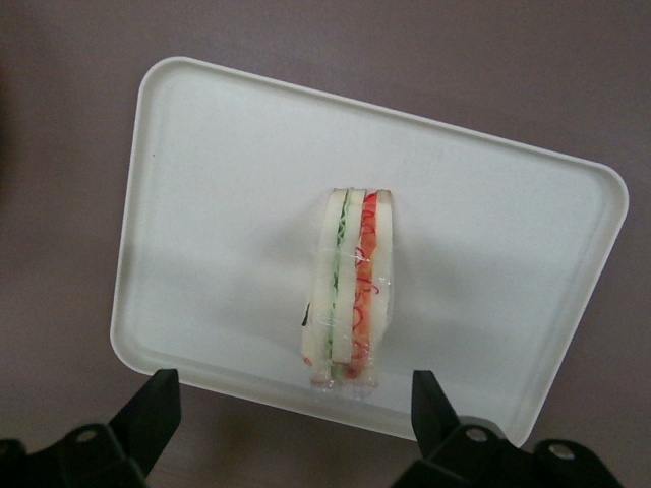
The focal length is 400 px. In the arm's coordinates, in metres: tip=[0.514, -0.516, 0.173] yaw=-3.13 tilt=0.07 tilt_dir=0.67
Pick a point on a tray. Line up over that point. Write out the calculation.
Tray: pixel (204, 164)
Where the gripper would land: (316, 299)
Gap right in the image ≈ -0.094 m
Gap up in the image ≈ 0.087 m
Image right, in the arm's axes = (cos(yaw), sin(yaw)) = (cos(-3.13), sin(-3.13)) = (-1.000, -0.012)
Image up, in the arm's axes = (-sin(yaw), cos(yaw)) = (0.012, -1.000)
Move = gap right × image right + gap up × image up = -0.094 × (-1.000, -0.012) + 0.087 × (0.012, -1.000) = (0.095, -0.086) m
New position = tip + move = (0.514, -0.516) + (0.095, -0.086) = (0.609, -0.602) m
Distance to move = √(0.095² + (-0.086)²) = 0.128 m
Already lined up (within 0.02 m)? 0.128 ≥ 0.02, so no
